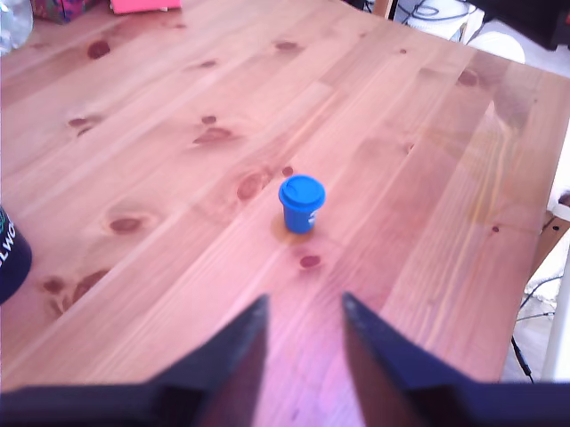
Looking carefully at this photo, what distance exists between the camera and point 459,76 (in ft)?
1.637

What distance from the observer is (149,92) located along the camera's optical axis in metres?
0.444

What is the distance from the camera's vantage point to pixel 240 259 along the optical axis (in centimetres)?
31.3

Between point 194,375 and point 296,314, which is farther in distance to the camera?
point 296,314

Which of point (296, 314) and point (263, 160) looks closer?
point (296, 314)

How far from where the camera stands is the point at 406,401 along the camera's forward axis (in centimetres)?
6.9

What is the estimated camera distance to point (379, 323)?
0.338 feet

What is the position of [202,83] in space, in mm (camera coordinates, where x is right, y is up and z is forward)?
(-97, 153, 461)

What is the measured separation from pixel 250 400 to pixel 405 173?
326mm

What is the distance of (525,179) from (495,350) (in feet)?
0.625

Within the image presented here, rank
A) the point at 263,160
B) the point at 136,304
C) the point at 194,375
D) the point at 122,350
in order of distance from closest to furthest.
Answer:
the point at 194,375 → the point at 122,350 → the point at 136,304 → the point at 263,160

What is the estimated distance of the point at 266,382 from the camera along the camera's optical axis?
255 millimetres

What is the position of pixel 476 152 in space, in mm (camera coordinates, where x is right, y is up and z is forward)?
(191, 66, 410)

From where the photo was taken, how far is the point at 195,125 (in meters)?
0.413

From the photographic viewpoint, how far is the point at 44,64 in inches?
18.41

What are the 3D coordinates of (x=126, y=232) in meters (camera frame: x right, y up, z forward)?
(-0.129, -0.013, 0.323)

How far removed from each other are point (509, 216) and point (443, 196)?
0.192 feet

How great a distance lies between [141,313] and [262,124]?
0.228 meters

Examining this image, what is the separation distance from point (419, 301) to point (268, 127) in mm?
229

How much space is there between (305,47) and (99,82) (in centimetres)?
25.4

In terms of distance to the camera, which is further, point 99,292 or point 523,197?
point 523,197

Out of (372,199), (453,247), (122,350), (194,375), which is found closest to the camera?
(194,375)

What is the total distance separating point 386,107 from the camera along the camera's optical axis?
45.2 centimetres
